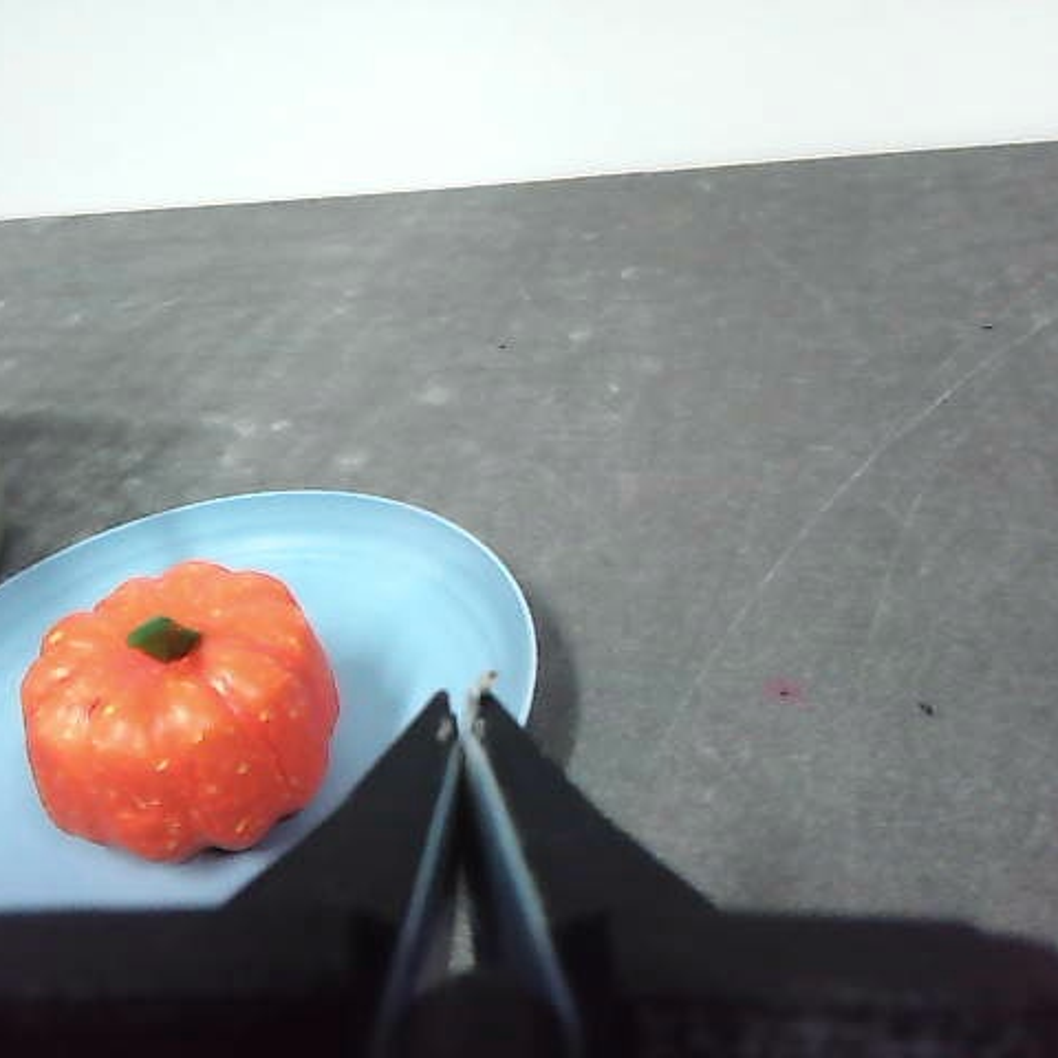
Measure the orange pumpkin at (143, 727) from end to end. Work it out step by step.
Physical span ≈ 7.6 cm
Endpoints: (32, 763), (330, 668)
Span in the image = √((330 - 32)² + (763 - 668)²) = 313 px
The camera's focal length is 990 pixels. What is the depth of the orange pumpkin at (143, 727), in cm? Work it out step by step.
Depth = focal length · physical span / span in the image = 990 · 7.6 / 313 = 24.0 cm
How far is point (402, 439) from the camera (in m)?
0.44
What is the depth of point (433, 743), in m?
0.11
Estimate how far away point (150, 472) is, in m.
0.45
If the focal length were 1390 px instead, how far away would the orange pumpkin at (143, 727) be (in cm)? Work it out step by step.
Depth = focal length · physical span / span in the image = 1390 · 7.6 / 313 = 33.8 cm
